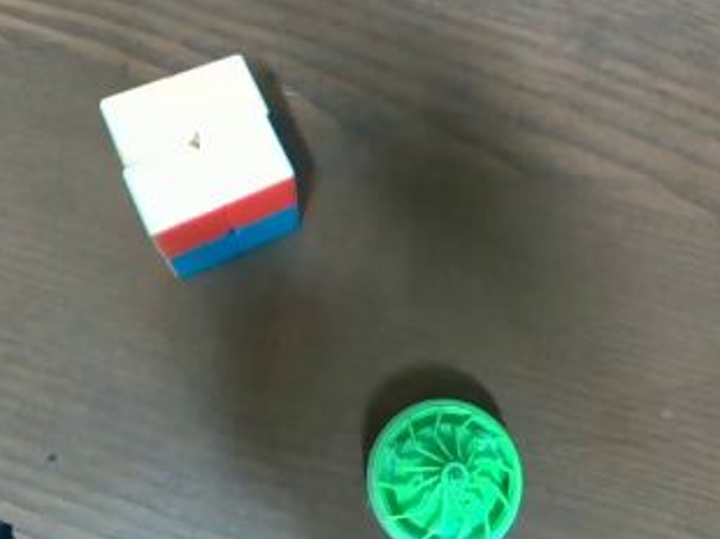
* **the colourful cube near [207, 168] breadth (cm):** 4.9
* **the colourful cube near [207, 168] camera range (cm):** 23.7
